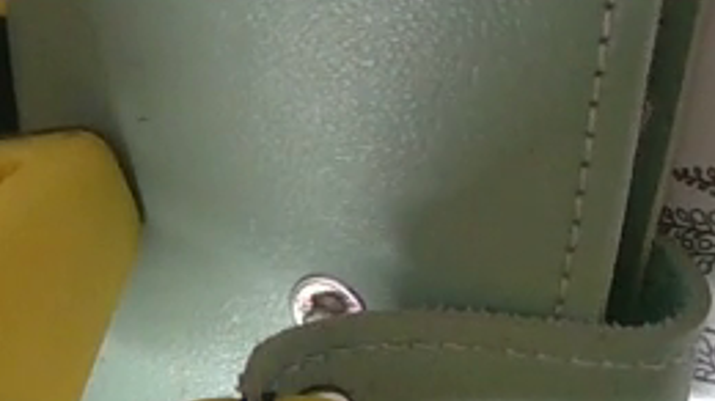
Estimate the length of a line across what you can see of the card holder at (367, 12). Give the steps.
Real span ≈ 6.9 cm
Edge pixels: (18, 84), (669, 152)
Apparent span = √((669 − 18)² + (152 − 84)²) = 655 px
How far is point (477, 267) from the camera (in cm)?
9.7
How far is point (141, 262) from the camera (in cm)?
12.1
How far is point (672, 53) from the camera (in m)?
0.092
